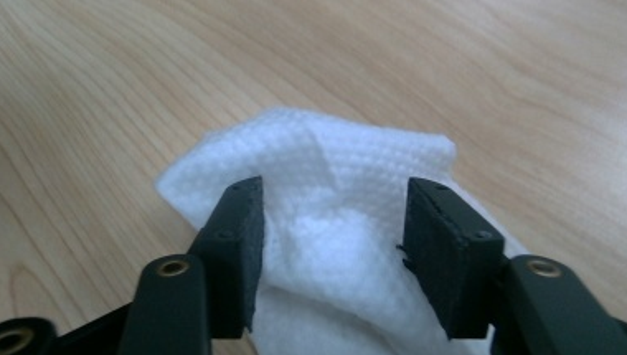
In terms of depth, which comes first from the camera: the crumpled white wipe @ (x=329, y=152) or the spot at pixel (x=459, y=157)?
I'd say the crumpled white wipe @ (x=329, y=152).
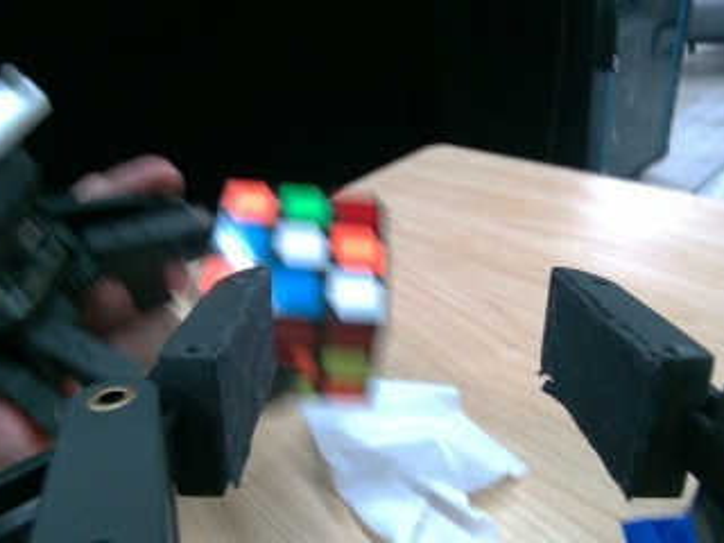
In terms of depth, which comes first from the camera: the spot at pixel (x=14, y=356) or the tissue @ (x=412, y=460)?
I'd say the spot at pixel (x=14, y=356).
